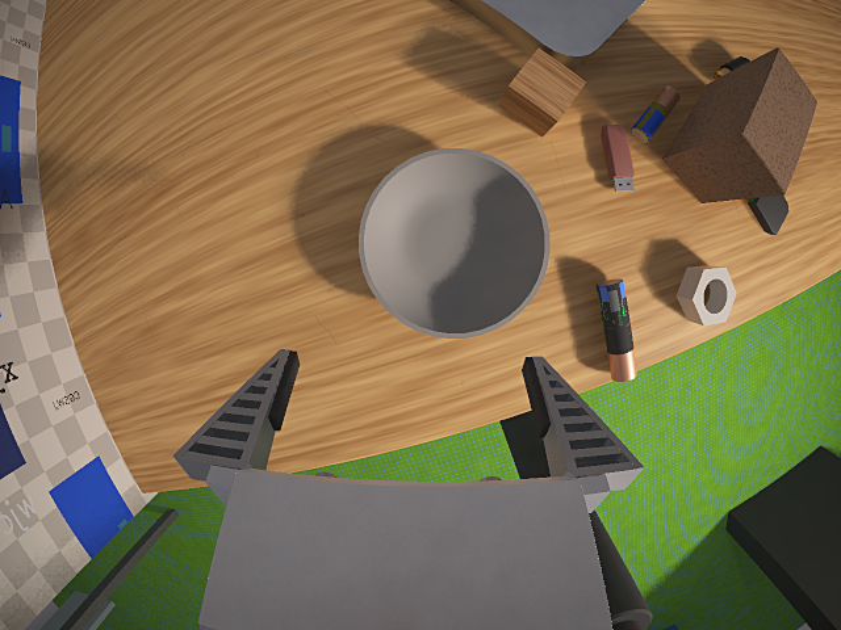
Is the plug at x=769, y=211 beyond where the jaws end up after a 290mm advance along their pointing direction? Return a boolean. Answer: false
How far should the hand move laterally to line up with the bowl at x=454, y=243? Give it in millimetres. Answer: right by 23
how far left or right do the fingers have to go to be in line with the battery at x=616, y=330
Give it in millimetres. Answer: right by 125
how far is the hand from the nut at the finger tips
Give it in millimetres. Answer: 238
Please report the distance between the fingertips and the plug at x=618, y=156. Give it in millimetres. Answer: 190
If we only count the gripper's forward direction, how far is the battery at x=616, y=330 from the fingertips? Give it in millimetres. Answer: 76
